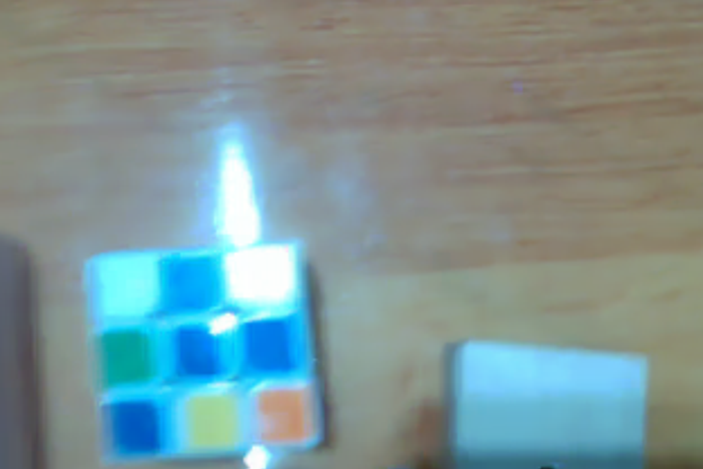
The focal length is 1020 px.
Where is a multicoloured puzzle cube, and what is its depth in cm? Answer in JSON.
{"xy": [194, 310], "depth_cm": 26.7}
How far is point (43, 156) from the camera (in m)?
0.327
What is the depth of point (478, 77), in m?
0.325
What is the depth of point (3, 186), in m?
0.327
